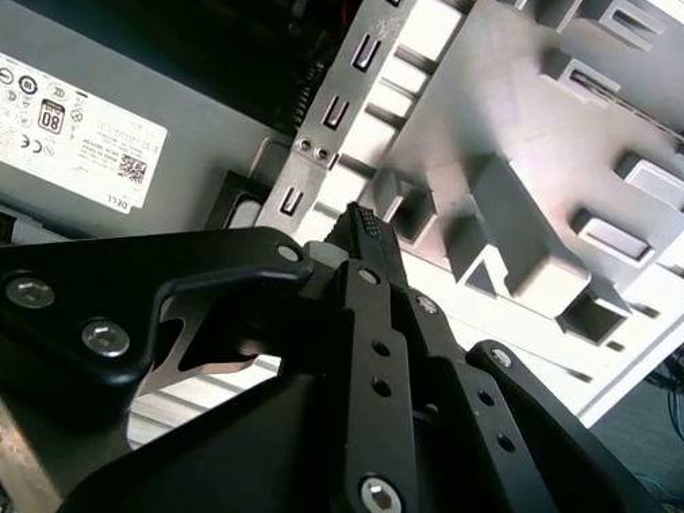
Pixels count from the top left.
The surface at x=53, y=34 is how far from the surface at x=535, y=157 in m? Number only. 0.29
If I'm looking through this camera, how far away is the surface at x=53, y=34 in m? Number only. 0.19
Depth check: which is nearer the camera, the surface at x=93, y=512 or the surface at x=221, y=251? surface at x=93, y=512
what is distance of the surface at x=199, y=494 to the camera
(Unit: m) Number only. 0.06
